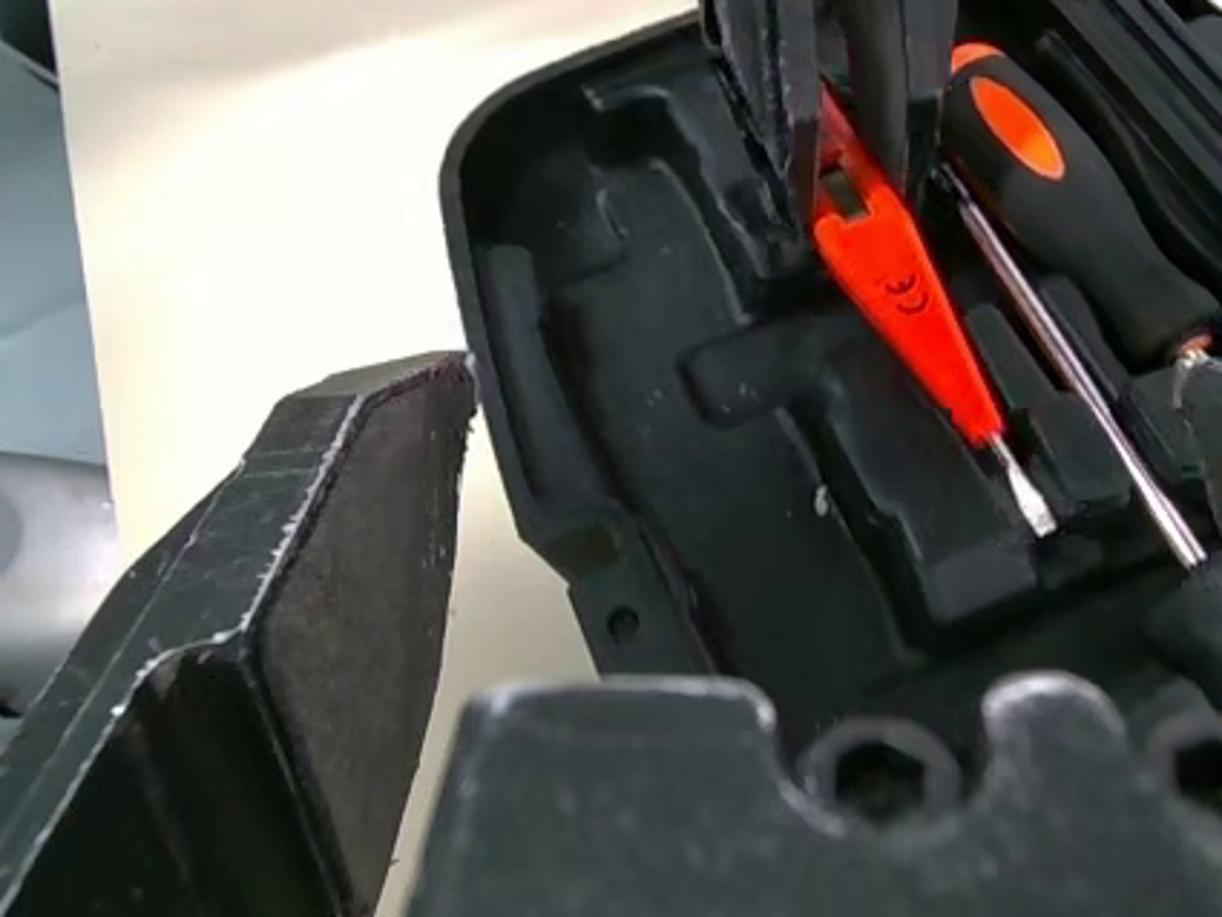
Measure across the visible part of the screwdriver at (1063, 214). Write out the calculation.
Real span: about 2.2 cm
Endpoints: (1025, 246), (1113, 172)
Apparent span = sqrt((1113 - 1025)^2 + (246 - 172)^2) = 115 px
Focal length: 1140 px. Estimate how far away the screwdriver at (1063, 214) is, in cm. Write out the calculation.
Depth = focal length * real span / apparent span = 1140 * 2.2 / 115 = 21.8 cm
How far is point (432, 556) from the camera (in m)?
0.09
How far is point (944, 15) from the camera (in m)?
0.21
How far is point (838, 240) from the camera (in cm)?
21.8
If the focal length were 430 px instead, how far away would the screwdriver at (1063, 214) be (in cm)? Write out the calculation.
Depth = focal length * real span / apparent span = 430 * 2.2 / 115 = 8.2 cm
